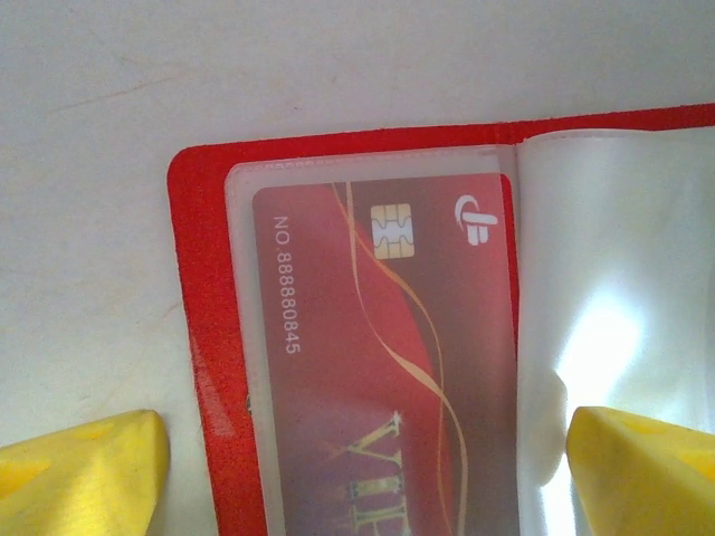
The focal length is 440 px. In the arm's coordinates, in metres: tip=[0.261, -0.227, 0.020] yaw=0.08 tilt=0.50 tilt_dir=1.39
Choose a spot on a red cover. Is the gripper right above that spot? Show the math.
Red cover: at (207, 335)
Where the gripper would land: (362, 425)
Error right in the image ≈ -0.033 m
Error up in the image ≈ 0.021 m
Image right, in the arm's axes = (cos(yaw), sin(yaw)) = (cos(0.08), sin(0.08)) = (0.997, 0.080)
Image up, in the arm's axes = (-sin(yaw), cos(yaw)) = (-0.080, 0.997)
Move = error right · image right + error up · image up = -0.033 · (0.997, 0.080) + 0.021 · (-0.080, 0.997) = (-0.035, 0.018) m
New position = tip + move = (0.261, -0.227) + (-0.035, 0.018) = (0.226, -0.209) m
Distance to move = √((-0.035)² + 0.018²) = 0.039 m
Lined up (within 0.02 m)? 0.039 ≥ 0.02, so no
